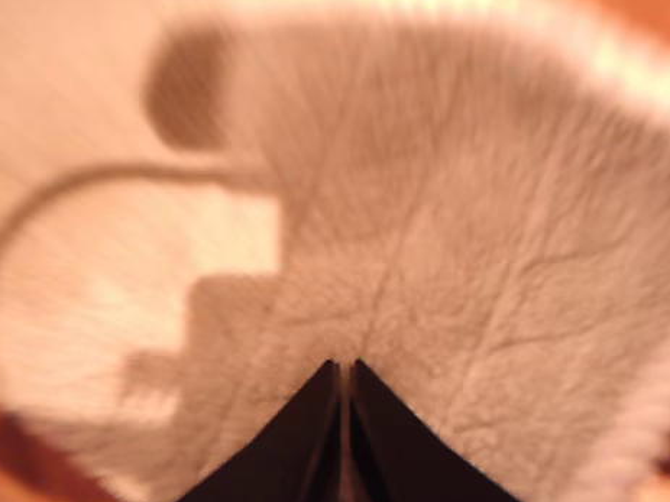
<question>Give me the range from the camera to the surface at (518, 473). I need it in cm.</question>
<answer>13.8 centimeters</answer>
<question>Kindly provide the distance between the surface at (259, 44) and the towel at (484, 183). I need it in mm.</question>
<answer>62 millimeters</answer>
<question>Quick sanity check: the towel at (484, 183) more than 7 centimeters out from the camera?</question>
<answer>yes</answer>
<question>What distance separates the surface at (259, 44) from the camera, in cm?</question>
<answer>15.5 centimeters</answer>
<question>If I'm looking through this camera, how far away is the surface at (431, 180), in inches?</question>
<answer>5.7 inches</answer>
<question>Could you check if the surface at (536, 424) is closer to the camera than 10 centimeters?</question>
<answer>no</answer>
